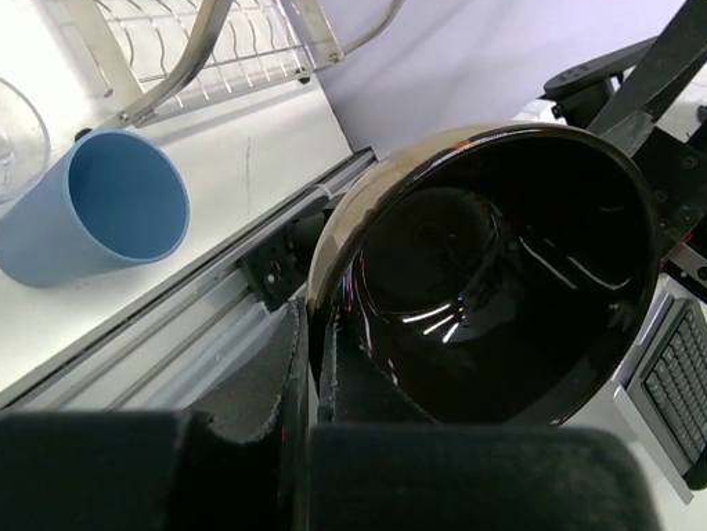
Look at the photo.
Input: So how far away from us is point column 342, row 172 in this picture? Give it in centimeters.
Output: Its depth is about 79.4 cm.
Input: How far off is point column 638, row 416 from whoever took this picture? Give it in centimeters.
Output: Approximately 66.8 cm.
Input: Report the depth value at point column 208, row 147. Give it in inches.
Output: Around 22.7 in.
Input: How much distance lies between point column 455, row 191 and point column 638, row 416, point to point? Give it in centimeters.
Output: Looks like 61.7 cm.
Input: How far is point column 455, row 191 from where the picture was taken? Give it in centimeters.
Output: The camera is 18.1 cm from point column 455, row 191.
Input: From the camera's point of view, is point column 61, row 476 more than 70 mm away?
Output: no
